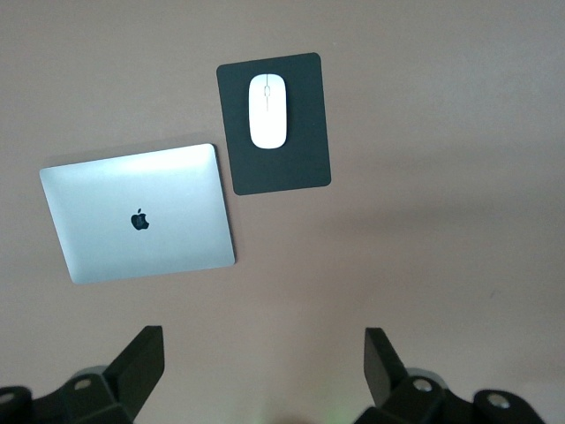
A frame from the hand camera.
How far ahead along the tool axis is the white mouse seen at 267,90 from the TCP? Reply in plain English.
Roughly 14.9 in.
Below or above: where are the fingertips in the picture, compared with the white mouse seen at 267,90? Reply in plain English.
The fingertips appear below the white mouse seen at 267,90 in the picture.
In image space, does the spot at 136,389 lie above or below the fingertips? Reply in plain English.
The spot at 136,389 appears below the fingertips in the photo.
